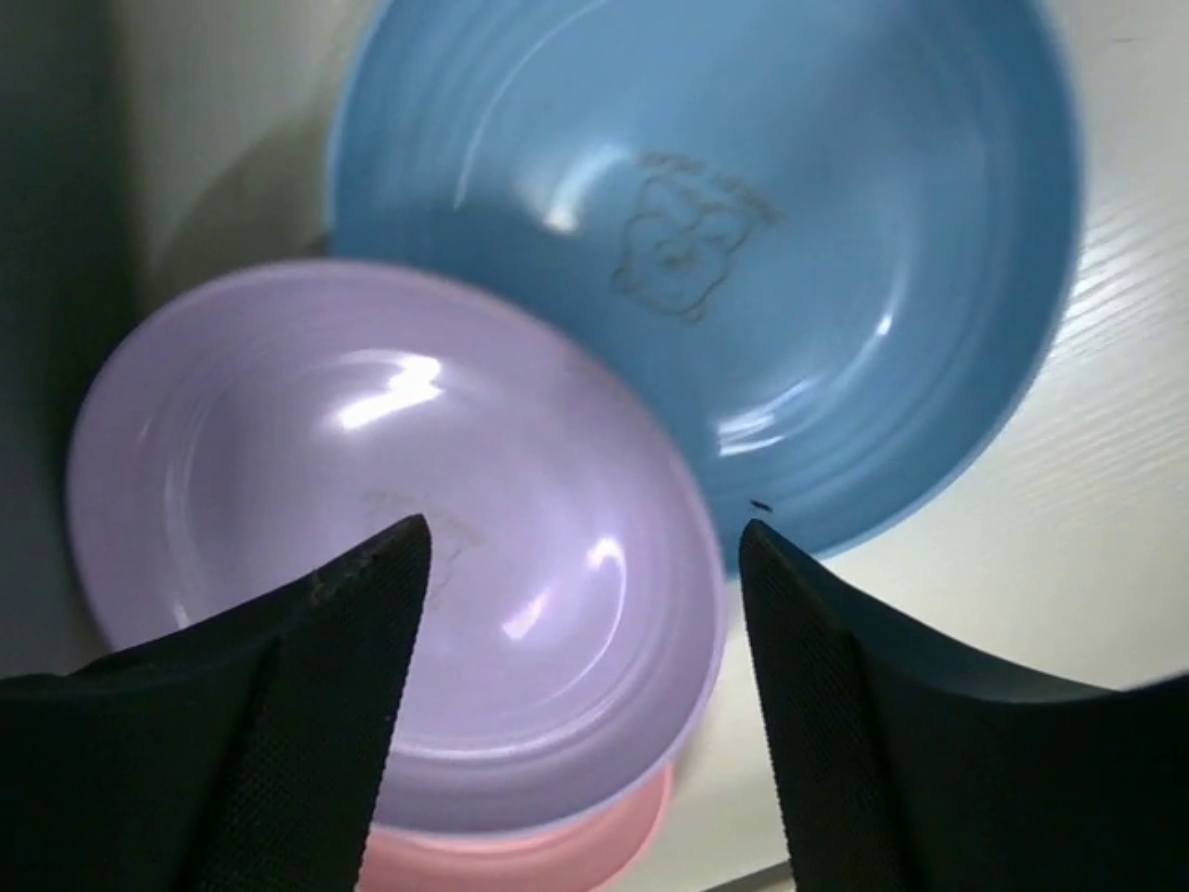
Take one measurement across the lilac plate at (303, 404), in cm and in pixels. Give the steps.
Physical span ≈ 19.1 cm
Edges: (121, 345), (691, 727)
Apparent span = sqrt((691 - 121)^2 + (727 - 345)^2) = 686 px
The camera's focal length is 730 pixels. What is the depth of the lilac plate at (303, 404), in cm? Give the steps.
Depth = focal length * physical span / apparent span = 730 * 19.1 / 686 = 20.3 cm
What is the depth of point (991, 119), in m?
0.187
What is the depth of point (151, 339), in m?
0.189
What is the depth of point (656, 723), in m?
0.228
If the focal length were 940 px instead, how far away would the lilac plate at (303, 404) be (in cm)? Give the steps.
Depth = focal length * physical span / apparent span = 940 * 19.1 / 686 = 26.2 cm
